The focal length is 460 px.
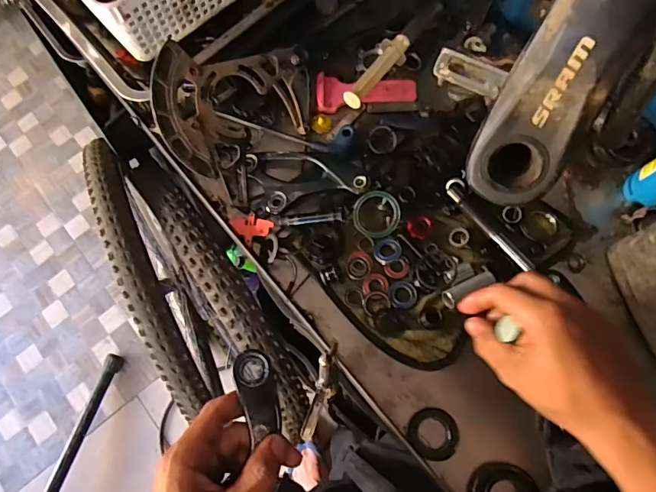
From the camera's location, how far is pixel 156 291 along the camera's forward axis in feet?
2.32

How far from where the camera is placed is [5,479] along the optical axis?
47.10 inches

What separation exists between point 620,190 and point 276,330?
19.34 inches

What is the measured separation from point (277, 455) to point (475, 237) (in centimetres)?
32.6

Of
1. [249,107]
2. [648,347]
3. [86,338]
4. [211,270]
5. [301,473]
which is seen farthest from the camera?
[86,338]

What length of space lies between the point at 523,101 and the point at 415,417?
336 mm

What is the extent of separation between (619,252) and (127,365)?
1.24m

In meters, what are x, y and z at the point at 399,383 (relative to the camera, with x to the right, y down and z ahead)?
(0.073, 0.141, 0.484)

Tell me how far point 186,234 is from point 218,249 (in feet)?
0.19

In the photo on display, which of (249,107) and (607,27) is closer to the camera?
(607,27)

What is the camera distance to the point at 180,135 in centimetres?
48.2

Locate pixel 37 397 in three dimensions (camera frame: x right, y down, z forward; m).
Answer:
(-0.839, 0.438, 1.267)

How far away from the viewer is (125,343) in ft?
4.33

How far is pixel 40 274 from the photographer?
1.39m

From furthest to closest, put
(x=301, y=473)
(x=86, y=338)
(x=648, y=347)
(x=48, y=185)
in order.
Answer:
1. (x=48, y=185)
2. (x=86, y=338)
3. (x=301, y=473)
4. (x=648, y=347)

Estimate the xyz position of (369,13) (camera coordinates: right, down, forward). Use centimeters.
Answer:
(5.1, -29.4, 59.2)

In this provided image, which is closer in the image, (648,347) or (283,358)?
(648,347)

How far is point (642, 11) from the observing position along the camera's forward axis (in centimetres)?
20.3

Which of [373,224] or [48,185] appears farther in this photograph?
[48,185]

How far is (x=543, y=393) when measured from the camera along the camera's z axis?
351 mm

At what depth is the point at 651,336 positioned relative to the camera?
480mm

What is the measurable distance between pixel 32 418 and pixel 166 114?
3.969 ft

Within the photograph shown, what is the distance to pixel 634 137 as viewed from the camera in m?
0.53
